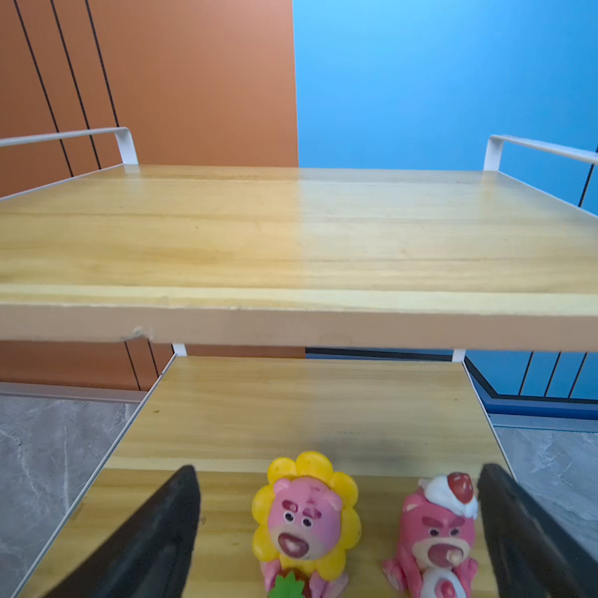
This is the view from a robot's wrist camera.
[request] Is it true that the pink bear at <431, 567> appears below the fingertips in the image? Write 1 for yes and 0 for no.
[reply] 1
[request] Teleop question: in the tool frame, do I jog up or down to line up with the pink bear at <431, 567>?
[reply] down
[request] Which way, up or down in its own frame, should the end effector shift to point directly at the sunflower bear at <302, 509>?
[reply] down
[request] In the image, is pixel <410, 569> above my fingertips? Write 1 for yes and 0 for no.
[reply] 0
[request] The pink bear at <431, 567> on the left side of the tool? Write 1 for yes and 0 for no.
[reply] 0
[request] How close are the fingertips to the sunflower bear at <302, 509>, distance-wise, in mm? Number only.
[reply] 84
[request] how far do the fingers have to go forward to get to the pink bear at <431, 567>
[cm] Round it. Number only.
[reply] 3
